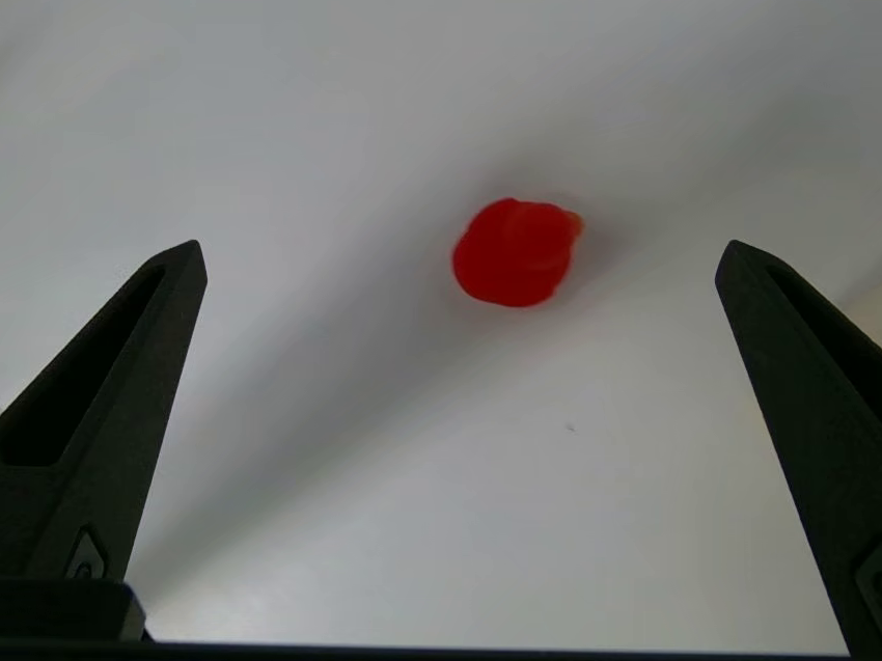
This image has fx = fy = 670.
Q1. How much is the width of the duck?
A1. 5.0 cm

